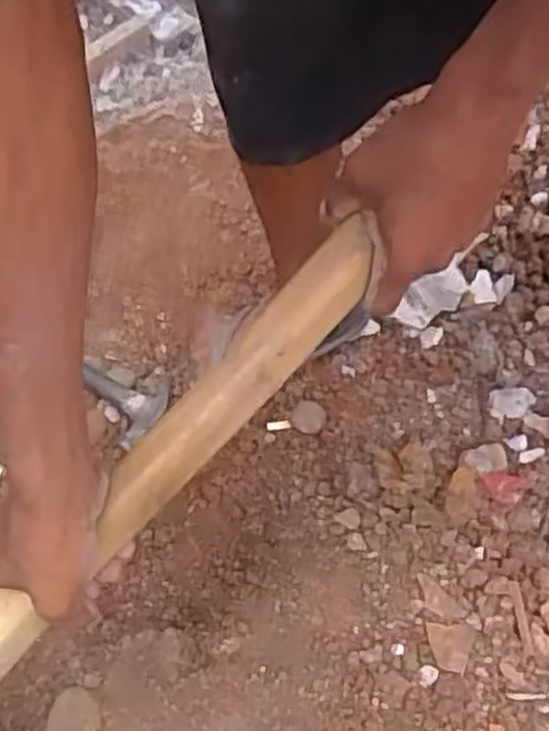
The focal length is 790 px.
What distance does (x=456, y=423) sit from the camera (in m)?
0.890

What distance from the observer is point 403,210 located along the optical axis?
436mm

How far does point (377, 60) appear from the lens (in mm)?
634

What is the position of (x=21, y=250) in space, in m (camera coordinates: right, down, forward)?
(-0.108, -0.044, 0.364)

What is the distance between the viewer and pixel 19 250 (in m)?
0.364

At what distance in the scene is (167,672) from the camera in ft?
2.172

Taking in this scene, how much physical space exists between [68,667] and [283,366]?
15.04 inches

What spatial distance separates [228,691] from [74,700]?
0.134 m

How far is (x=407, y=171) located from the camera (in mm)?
427

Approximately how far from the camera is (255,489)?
86.0cm

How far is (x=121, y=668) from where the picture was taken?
0.661 meters

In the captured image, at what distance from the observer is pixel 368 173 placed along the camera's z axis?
1.460 ft

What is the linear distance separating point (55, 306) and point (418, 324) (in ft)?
2.133

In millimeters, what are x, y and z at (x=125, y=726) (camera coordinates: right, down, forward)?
(-128, 307, 626)

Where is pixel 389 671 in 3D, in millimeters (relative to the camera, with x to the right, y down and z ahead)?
(109, 289, 701)
